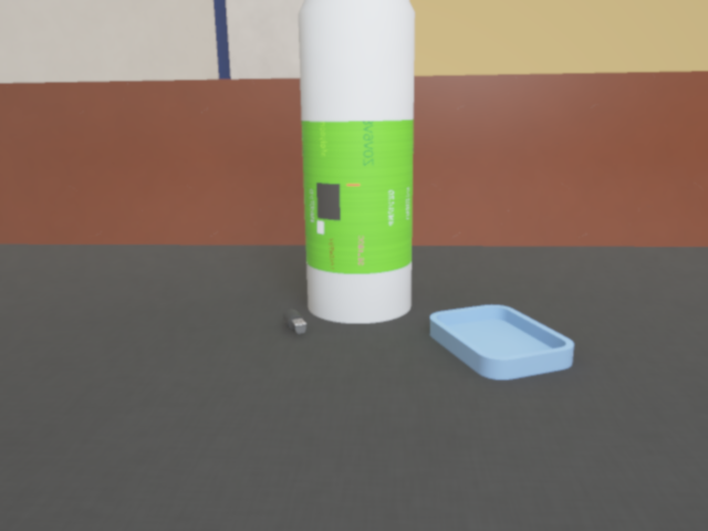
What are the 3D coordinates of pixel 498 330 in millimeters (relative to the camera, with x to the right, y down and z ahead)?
(107, 48, 434)

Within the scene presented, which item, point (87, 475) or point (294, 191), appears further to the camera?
point (294, 191)

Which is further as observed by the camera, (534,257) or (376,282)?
(534,257)

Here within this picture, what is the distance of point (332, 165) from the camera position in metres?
0.43

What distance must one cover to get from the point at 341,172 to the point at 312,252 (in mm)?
73

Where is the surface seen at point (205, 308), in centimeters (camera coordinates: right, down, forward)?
(-12.8, 3.7, 50.1)

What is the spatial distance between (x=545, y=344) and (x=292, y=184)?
638 mm

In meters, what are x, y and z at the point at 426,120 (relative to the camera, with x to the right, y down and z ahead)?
(0.115, -0.231, 0.926)

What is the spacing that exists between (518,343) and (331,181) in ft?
0.59

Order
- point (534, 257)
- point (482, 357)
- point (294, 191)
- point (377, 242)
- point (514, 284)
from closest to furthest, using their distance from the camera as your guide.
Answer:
point (482, 357), point (377, 242), point (514, 284), point (534, 257), point (294, 191)

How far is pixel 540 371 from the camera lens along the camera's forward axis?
14.55 inches

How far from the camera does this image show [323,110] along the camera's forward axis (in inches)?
16.76

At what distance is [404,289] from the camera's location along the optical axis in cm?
47.3

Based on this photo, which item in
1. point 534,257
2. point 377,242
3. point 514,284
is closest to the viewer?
point 377,242

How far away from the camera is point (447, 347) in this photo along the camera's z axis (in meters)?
0.41

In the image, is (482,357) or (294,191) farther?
(294,191)

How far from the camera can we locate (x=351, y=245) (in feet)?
1.46

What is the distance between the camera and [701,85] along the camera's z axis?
0.89 m

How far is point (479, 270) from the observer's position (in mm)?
604

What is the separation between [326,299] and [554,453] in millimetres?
225

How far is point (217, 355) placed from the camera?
40.3 centimetres

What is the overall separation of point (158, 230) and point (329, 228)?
0.64 m

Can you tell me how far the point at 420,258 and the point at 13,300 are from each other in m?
0.41
